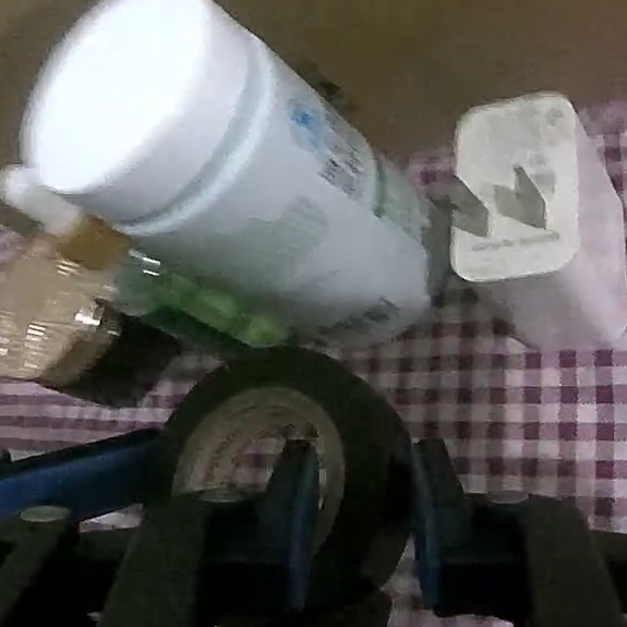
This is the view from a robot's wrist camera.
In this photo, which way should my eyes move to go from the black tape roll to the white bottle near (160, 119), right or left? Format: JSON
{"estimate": "left"}
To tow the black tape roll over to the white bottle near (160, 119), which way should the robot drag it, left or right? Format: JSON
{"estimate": "left"}
